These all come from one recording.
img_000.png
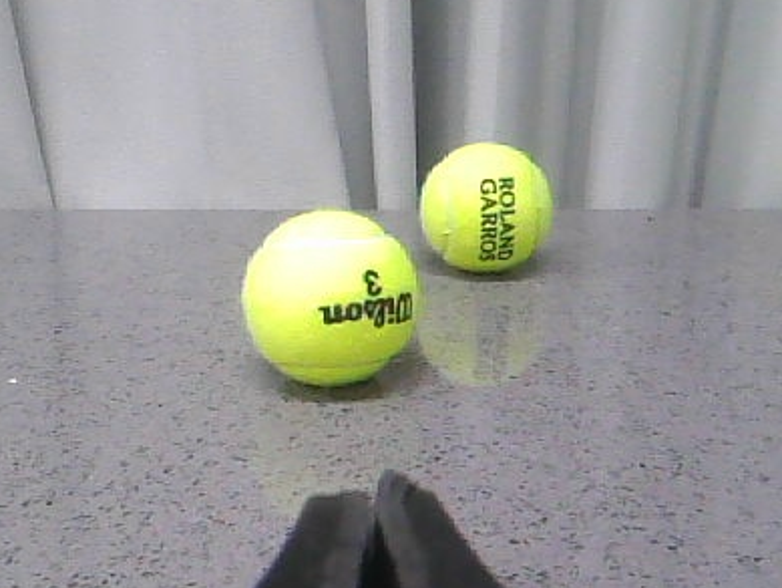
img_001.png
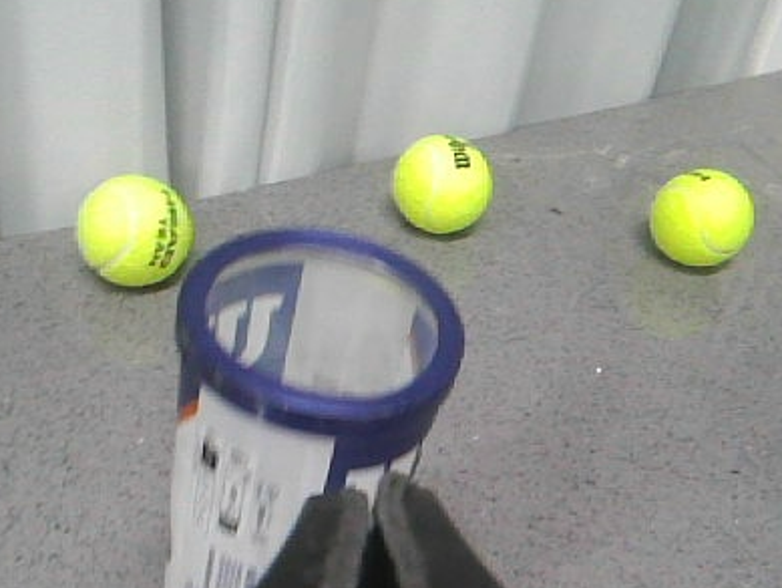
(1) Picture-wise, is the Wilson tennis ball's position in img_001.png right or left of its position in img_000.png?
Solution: left
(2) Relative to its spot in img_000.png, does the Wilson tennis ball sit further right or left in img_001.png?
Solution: left
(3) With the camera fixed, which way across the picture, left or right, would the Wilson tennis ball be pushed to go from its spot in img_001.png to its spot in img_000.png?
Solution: right
